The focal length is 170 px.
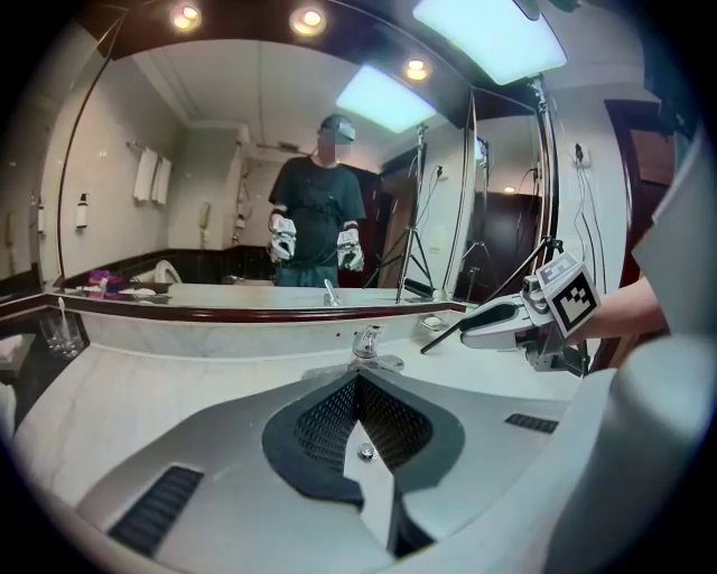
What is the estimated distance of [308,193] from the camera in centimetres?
82.2

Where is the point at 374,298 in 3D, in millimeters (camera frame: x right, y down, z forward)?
(109, 82, 946)

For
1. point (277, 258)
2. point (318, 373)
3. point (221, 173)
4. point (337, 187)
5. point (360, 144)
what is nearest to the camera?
point (318, 373)

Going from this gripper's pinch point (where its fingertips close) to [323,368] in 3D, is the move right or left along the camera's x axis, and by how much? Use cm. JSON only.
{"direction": "left", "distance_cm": 8.4}

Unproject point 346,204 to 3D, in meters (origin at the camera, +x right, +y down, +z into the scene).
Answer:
(-0.051, -0.465, 0.929)

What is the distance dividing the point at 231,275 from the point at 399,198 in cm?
199.5

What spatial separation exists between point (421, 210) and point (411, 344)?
94.1 centimetres

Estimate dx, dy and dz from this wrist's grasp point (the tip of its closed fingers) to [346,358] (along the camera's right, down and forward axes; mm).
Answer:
(-31, 142, 314)

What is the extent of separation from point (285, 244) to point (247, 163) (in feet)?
5.59

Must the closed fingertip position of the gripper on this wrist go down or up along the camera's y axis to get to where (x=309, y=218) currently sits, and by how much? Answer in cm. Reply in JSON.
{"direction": "up", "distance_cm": 41.4}

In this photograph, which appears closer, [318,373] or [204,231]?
[318,373]

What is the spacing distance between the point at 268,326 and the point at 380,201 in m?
1.80

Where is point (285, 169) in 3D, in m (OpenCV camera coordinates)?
(-0.379, -0.619, 0.771)

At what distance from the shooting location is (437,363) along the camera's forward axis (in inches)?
17.56

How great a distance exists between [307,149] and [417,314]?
6.953 ft

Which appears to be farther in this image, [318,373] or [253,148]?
[253,148]

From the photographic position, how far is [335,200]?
88.8 centimetres

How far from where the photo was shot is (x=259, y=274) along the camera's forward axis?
1.97 m

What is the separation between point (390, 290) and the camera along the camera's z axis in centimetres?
115.6

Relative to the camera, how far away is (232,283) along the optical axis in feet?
5.34

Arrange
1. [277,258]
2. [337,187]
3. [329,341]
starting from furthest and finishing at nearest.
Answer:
[337,187]
[277,258]
[329,341]

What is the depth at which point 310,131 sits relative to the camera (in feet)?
4.61

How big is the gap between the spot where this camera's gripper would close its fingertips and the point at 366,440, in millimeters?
237

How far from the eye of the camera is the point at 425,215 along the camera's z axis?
105.5 cm

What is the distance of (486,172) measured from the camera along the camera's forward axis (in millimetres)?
688

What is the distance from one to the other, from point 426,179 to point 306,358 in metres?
1.30

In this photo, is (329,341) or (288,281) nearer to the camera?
(329,341)
